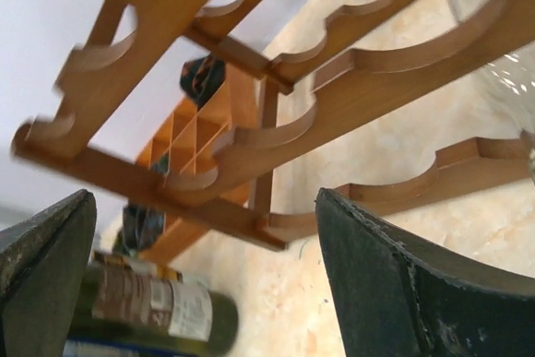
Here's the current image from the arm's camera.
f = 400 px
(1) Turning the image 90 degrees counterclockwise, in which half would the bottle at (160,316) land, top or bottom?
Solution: Bottom
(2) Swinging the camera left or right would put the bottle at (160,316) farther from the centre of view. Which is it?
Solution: Right
